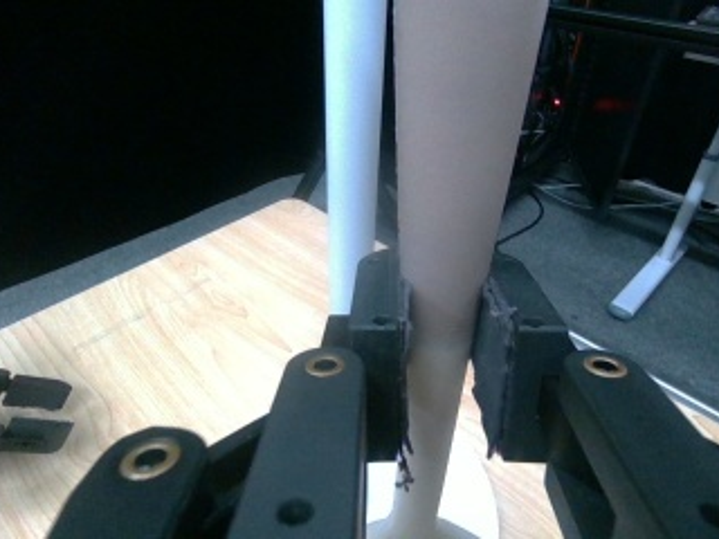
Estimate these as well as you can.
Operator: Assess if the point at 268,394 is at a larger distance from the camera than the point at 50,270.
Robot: Nope.
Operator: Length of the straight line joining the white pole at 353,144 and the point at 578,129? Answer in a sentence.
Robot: It's about 212.0 cm.
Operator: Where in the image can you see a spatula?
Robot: I'd need a view that shows the spatula, and this one doesn't.
